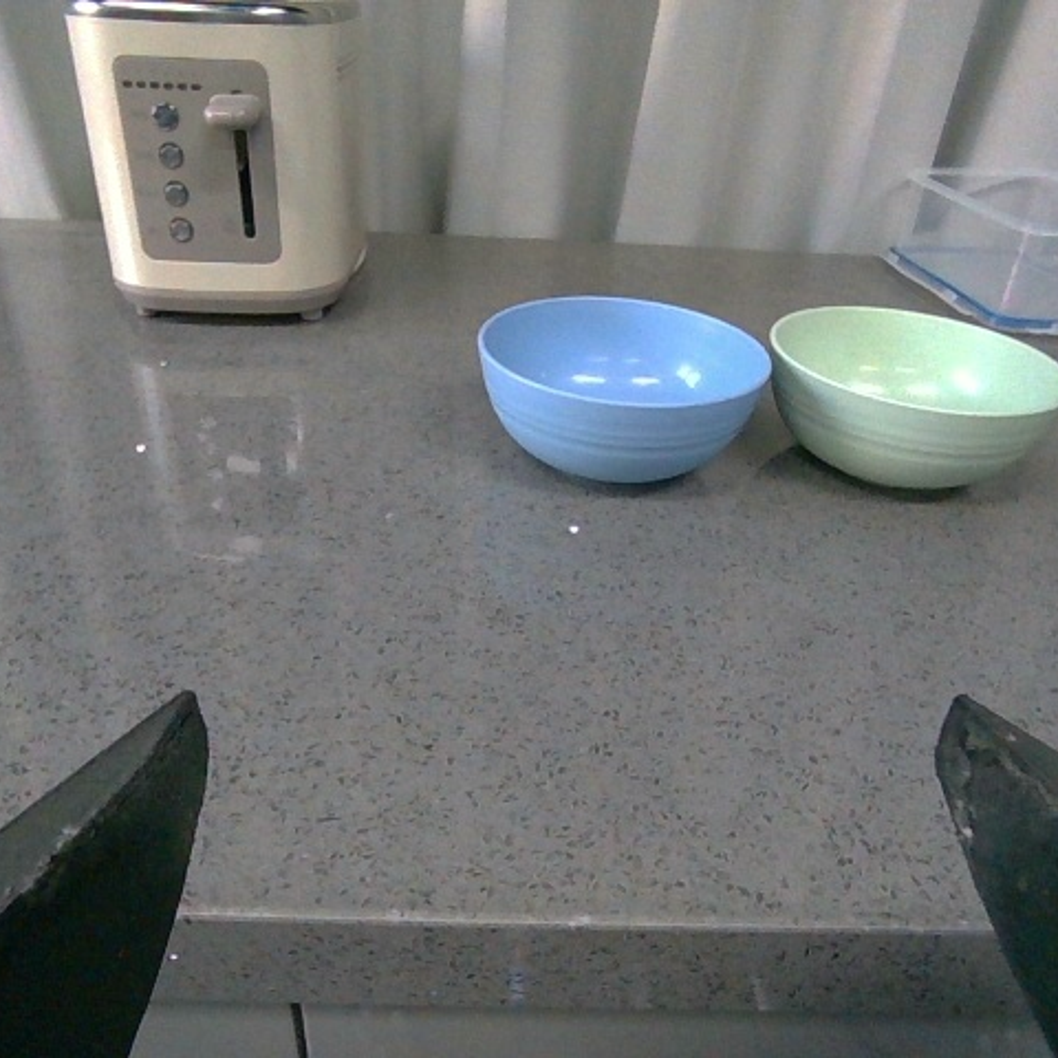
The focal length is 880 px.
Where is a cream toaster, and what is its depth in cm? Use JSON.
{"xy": [221, 109], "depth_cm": 46.8}
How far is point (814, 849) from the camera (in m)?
0.24
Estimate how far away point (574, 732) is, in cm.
27.7
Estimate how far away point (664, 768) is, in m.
0.27
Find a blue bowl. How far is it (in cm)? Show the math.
Pixel: (602, 406)
Edge pixels: (488, 390), (759, 390)
Span in pixels = 759 - 488 = 271 px
Actual span ≈ 11.6 cm
Depth = focal length · actual span / span in pixels = 880 · 11.6 / 271 = 37.7 cm
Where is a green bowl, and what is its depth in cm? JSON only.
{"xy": [887, 417], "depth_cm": 37.1}
